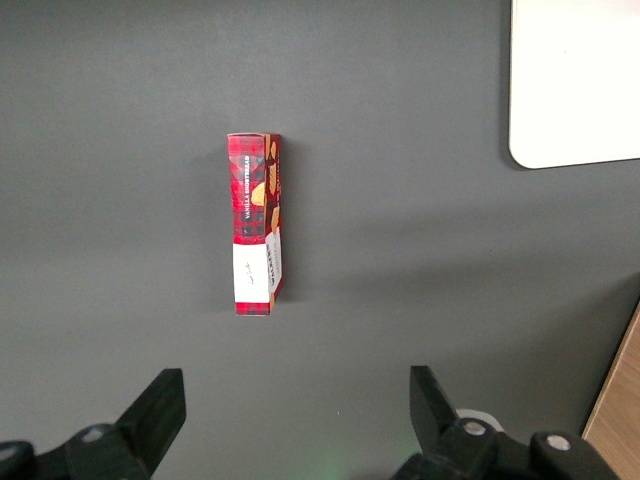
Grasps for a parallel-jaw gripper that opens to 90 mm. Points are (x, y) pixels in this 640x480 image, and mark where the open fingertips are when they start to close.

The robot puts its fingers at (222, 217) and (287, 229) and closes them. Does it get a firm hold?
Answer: Yes

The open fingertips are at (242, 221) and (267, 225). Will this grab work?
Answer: No

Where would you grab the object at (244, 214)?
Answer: [[221, 221], [288, 226]]

